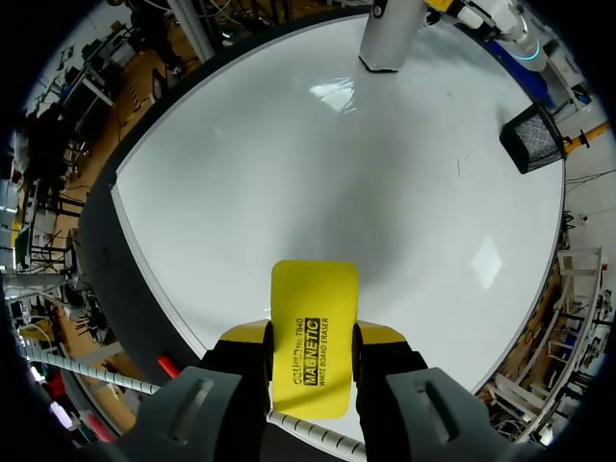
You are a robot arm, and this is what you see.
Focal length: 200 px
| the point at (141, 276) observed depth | 17.2 cm |
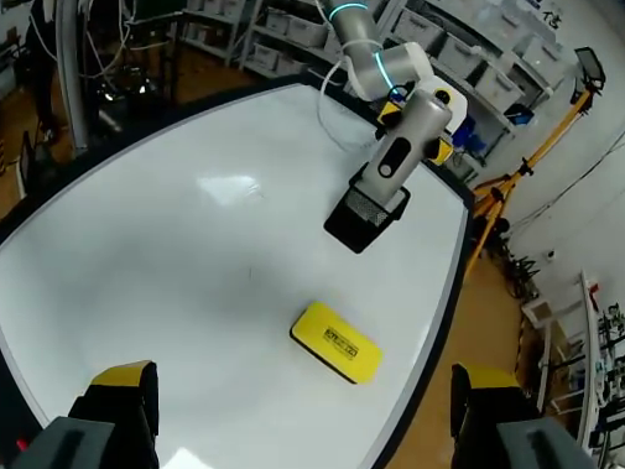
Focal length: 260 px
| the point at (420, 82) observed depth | 30.9 cm |
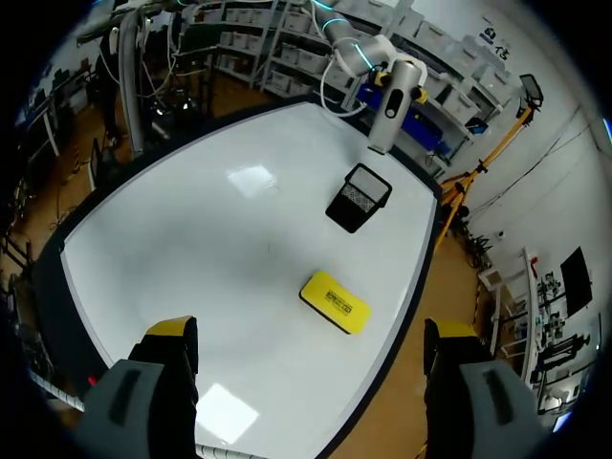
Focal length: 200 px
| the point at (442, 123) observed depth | 157.3 cm |
